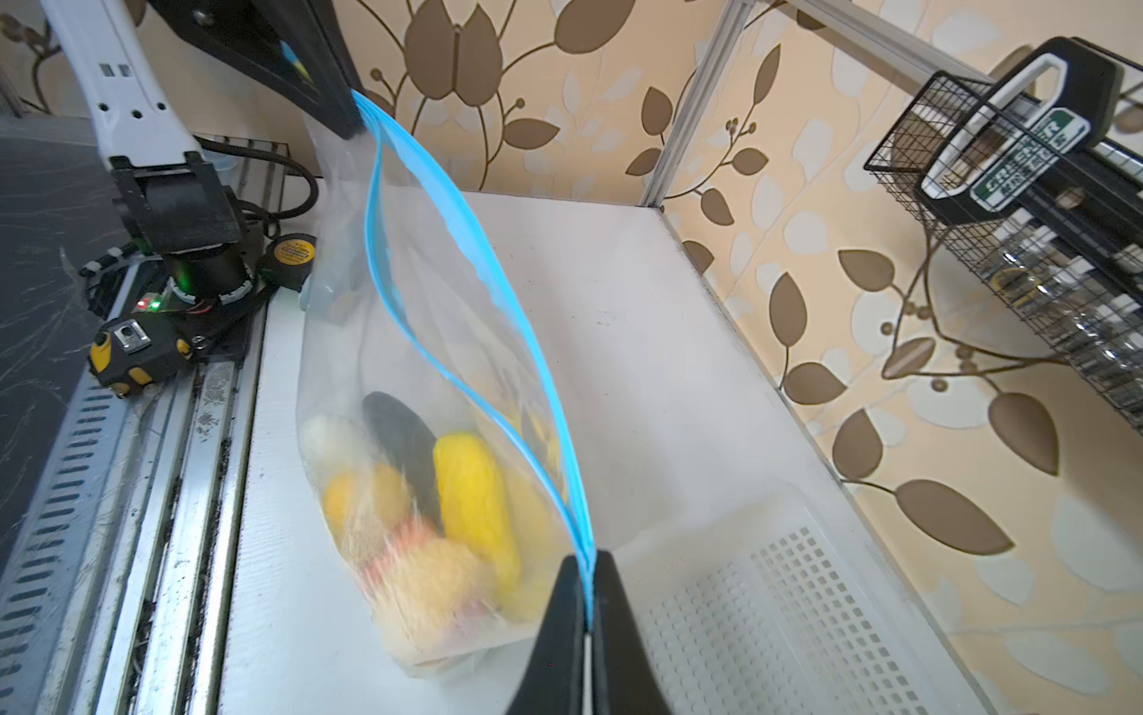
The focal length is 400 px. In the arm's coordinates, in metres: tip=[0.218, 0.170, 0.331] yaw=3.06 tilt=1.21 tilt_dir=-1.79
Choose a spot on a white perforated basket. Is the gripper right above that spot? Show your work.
White perforated basket: at (768, 634)
Going straight down, the gripper lands at: (450, 679)
Gap right in the image ≈ 0.316 m
Gap up in the image ≈ 0.038 m
Image right, in the arm's axes = (cos(yaw), sin(yaw)) = (cos(3.06), sin(3.06)) = (-0.997, 0.082)
Image up, in the arm's axes = (-sin(yaw), cos(yaw)) = (-0.082, -0.997)
Move = gap right · image right + gap up · image up = 0.316 · (-0.997, 0.082) + 0.038 · (-0.082, -0.997) = (-0.318, -0.012) m
New position = tip + move = (0.218, 0.170) + (-0.318, -0.012) = (-0.100, 0.158) m
Distance to move = √((-0.318)² + (-0.012)²) = 0.318 m
Lined up (within 0.02 m)? 0.318 ≥ 0.02, so no
